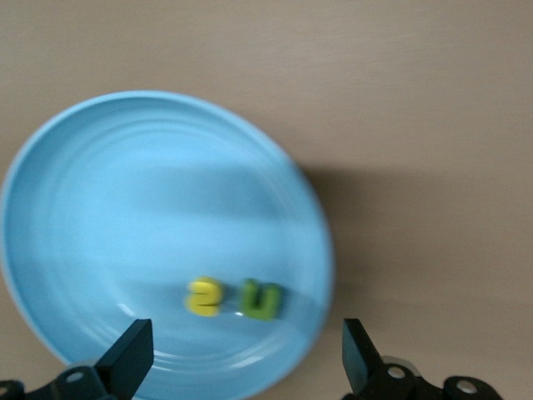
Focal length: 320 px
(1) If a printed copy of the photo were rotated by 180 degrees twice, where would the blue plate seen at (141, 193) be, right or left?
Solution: Left
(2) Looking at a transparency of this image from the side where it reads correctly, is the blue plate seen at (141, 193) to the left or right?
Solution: Left
